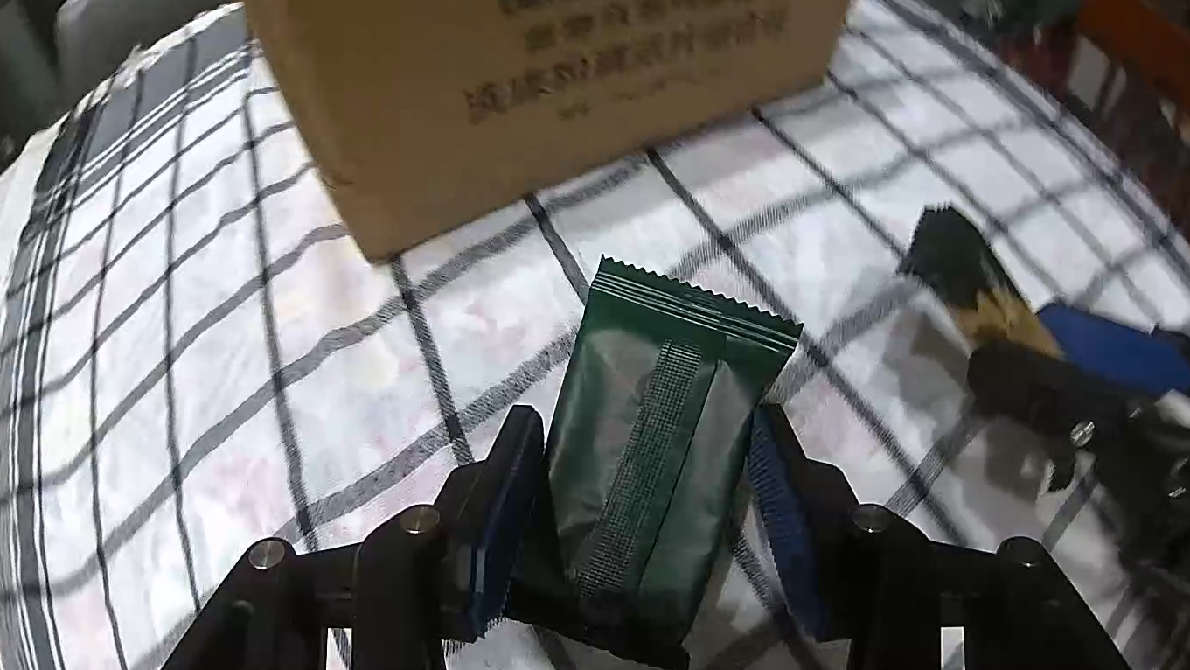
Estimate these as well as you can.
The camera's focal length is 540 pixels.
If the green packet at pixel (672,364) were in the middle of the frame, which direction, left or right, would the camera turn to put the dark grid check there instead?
Left
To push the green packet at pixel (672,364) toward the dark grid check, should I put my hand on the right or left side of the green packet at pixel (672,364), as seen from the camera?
Right
